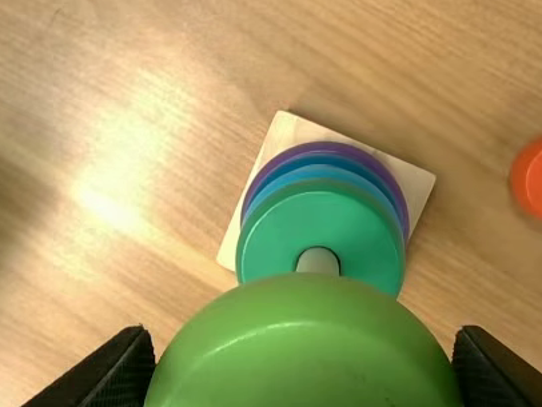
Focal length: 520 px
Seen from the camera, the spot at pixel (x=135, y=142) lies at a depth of 28.0 cm.
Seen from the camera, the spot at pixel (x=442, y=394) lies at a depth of 7.8 cm.
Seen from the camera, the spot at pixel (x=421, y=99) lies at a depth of 25.8 cm.
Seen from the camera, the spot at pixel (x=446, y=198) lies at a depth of 26.4 cm.
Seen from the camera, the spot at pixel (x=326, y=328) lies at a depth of 7.6 cm.
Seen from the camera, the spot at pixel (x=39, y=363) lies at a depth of 30.7 cm.
